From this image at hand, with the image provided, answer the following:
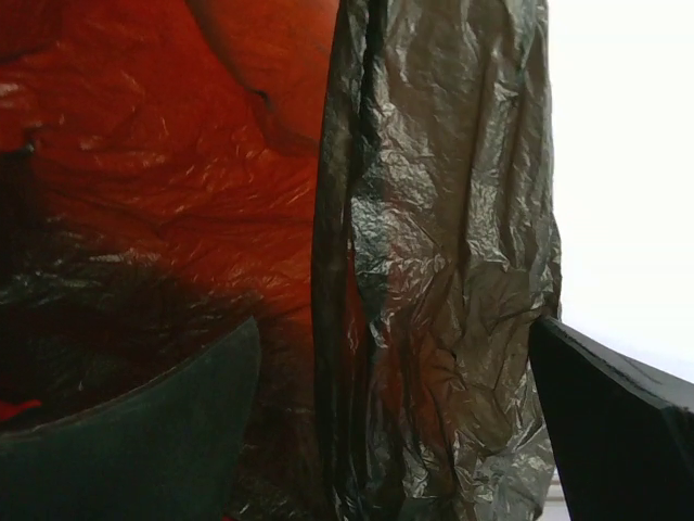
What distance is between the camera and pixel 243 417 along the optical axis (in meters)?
0.135

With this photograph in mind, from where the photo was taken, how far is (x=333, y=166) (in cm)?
12.0

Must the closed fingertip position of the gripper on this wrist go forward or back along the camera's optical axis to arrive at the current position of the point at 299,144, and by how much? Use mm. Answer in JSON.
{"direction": "forward", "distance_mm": 107}

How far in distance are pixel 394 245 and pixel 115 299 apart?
13.6 centimetres

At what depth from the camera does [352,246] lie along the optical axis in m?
0.123

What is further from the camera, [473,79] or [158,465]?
[473,79]

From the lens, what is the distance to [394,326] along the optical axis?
128mm

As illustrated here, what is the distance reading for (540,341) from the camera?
128mm

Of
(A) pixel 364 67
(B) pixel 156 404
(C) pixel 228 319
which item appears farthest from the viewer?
(C) pixel 228 319

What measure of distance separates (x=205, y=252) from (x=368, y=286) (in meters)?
0.125

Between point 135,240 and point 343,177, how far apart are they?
0.142 meters

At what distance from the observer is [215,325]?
20.7 centimetres

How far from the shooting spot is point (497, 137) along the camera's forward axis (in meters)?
0.118

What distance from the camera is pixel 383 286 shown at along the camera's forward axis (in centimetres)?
12.5

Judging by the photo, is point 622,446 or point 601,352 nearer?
point 622,446

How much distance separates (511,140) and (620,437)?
0.075 meters

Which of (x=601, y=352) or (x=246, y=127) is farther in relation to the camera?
(x=246, y=127)

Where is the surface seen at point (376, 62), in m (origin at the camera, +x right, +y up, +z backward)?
(0.007, 0.047, -0.112)

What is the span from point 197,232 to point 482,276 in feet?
0.498

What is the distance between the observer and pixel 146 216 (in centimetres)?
23.4

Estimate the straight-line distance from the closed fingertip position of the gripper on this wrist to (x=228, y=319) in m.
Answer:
0.090

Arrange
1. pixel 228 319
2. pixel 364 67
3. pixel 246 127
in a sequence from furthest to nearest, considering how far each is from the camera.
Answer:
1. pixel 246 127
2. pixel 228 319
3. pixel 364 67

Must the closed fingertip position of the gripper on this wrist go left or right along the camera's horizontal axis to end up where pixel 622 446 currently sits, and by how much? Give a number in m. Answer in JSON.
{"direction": "right", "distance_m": 0.036}

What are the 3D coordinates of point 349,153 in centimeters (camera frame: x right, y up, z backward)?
(0.1, 2.7, -11.8)

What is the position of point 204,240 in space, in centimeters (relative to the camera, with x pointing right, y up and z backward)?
(-6.7, 0.9, -23.0)

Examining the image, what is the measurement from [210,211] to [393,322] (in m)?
0.143

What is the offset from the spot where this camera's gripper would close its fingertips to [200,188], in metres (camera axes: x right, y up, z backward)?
(-0.089, 0.057, -0.100)
